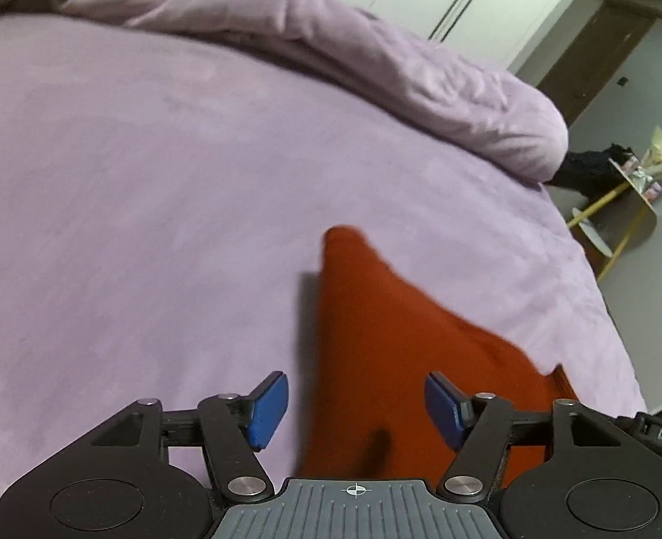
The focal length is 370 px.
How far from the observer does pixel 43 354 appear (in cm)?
17.3

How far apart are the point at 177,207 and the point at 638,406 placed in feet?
2.296

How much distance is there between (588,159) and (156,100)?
2.451 m

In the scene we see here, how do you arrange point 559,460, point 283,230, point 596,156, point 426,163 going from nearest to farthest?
point 559,460
point 283,230
point 426,163
point 596,156

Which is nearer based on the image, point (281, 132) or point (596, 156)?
point (281, 132)

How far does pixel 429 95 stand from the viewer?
2.188ft

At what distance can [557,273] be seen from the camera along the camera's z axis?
0.539 m

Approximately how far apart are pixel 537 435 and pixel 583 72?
144.44 inches

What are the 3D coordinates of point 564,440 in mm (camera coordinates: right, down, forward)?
(53, 39, 65)

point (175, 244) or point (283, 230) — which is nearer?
point (175, 244)

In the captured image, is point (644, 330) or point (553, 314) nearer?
point (553, 314)

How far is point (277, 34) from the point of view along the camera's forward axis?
59.6 cm

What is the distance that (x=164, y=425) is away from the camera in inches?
3.30

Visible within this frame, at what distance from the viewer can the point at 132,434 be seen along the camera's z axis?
0.265ft

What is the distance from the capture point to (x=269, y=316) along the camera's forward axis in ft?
0.877

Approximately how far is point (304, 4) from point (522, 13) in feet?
5.322

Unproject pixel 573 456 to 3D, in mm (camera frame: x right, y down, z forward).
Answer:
(51, 39, 58)

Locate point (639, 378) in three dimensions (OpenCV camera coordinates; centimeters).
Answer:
(162.1, 55.0, 136.3)

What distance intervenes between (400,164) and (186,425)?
514 millimetres

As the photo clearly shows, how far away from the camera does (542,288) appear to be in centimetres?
48.3

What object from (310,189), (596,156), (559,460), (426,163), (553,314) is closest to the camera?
(559,460)

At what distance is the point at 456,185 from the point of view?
579mm

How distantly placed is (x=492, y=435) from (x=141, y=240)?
0.272 meters
